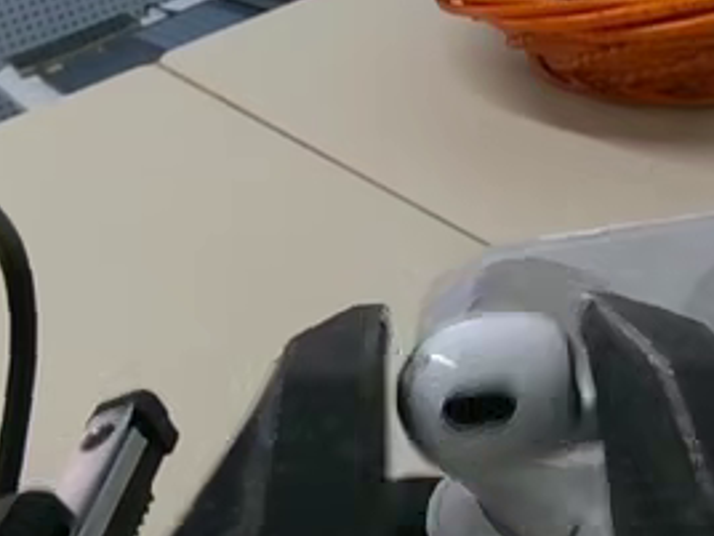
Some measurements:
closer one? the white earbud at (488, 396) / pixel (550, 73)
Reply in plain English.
Going with the white earbud at (488, 396).
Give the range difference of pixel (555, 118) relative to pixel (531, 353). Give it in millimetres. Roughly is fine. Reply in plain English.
Looks like 393 mm.
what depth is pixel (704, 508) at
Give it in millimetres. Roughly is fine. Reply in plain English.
I'd estimate 66 mm.
